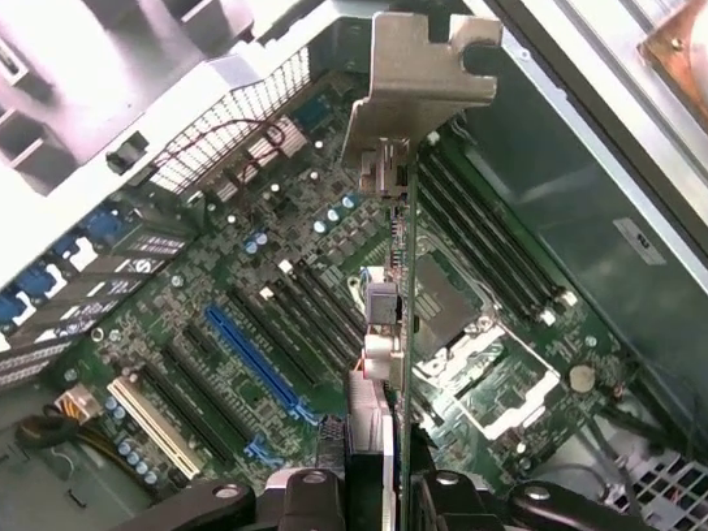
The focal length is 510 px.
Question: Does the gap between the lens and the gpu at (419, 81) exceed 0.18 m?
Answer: Nope.

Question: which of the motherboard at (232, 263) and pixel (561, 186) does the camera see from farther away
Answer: motherboard at (232, 263)

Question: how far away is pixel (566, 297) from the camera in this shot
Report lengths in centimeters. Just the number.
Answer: 35.3

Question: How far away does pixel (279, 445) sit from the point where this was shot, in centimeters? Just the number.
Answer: 35.8

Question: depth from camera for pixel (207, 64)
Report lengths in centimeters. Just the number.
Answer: 21.2

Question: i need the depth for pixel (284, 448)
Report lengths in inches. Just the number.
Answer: 14.1

